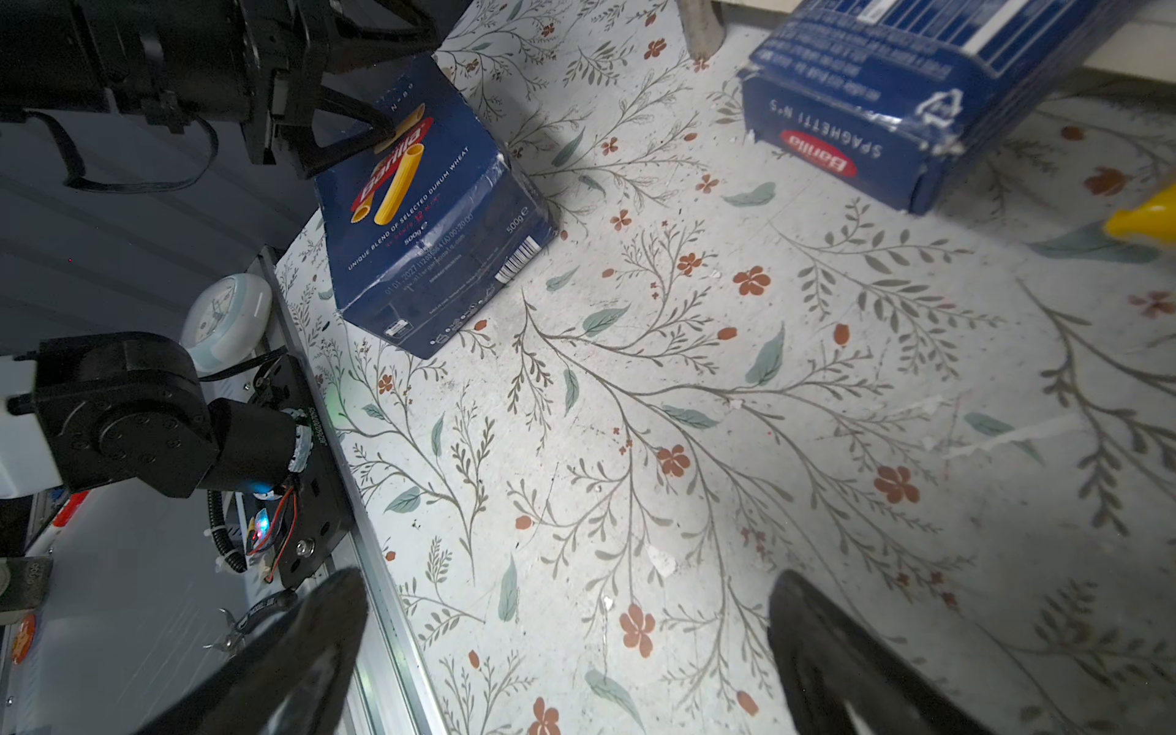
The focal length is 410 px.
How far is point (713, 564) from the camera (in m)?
0.183
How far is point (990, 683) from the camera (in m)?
0.136
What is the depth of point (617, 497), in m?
0.213
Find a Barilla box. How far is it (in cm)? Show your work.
Position in the image: (435, 218)
Edges: (334, 293), (493, 139)
Span in the image = √((493 - 334)² + (293 - 139)²) = 221 px
Real span ≈ 13.4 cm
Distance from the camera = focal length · real span / span in the image = 410 · 13.4 / 221 = 24.9 cm
